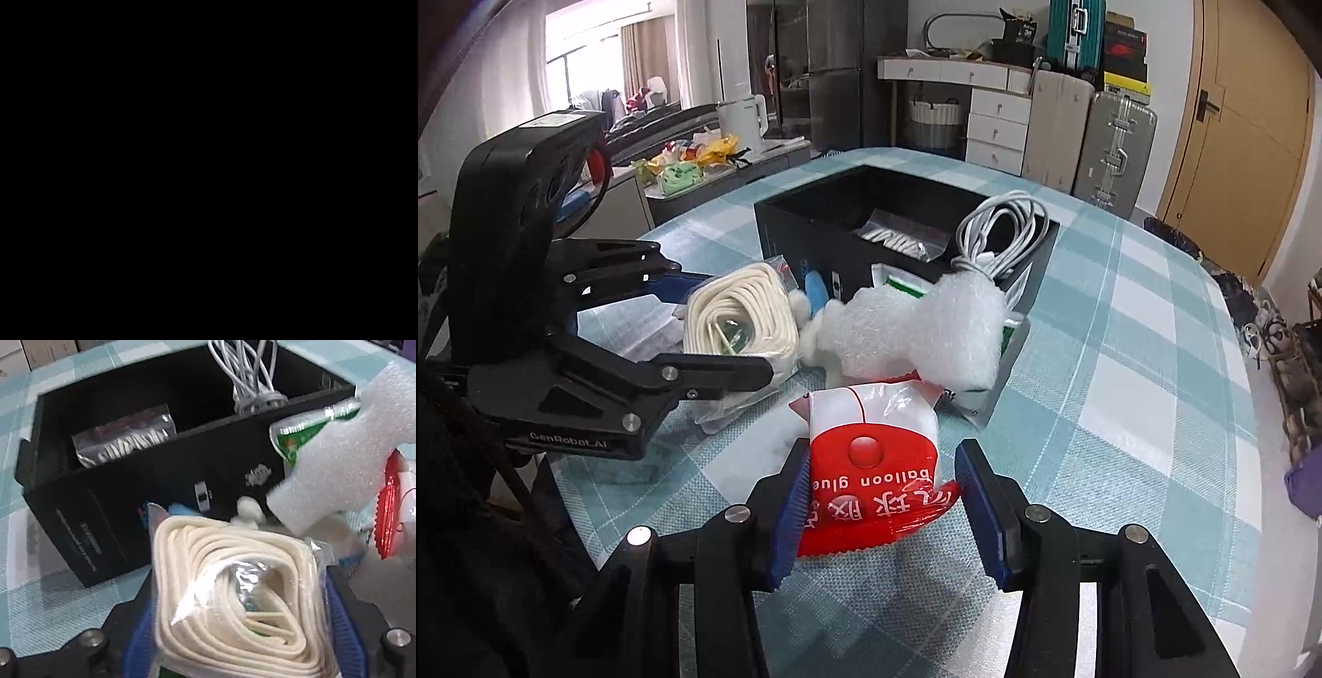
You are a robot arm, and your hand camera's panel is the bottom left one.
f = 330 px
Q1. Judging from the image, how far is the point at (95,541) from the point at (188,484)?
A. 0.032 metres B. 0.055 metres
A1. B.

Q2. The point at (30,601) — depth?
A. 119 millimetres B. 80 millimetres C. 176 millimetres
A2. C.

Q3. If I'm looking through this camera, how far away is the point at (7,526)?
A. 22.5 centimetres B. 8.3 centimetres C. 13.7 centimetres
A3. A.

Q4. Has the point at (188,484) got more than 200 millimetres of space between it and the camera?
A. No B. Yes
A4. A.

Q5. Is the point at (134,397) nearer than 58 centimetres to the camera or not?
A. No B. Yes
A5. B.

